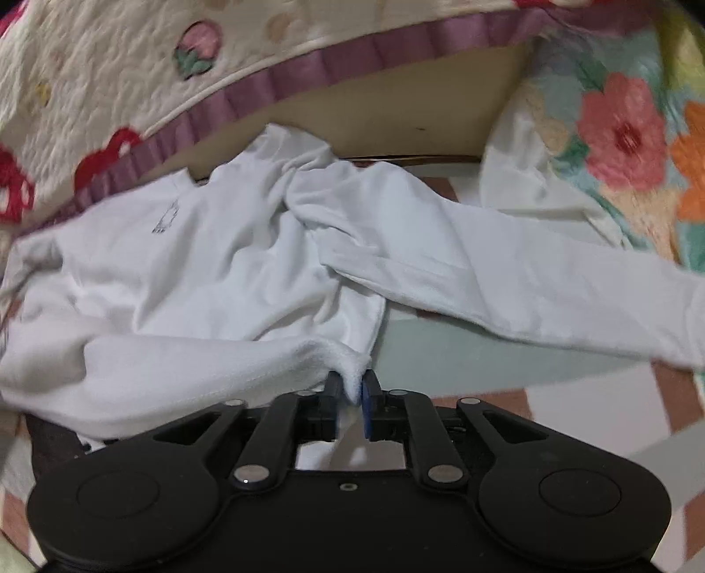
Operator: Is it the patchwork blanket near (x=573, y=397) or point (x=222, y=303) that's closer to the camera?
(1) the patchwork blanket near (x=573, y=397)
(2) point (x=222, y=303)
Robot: 1
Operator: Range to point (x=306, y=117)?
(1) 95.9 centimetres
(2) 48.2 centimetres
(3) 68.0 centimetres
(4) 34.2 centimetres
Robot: 4
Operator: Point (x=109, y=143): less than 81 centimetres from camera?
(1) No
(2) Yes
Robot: 2
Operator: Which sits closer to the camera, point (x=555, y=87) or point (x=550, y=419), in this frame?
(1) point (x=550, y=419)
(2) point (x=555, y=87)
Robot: 1
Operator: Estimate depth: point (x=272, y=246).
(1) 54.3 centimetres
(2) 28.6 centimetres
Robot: 2
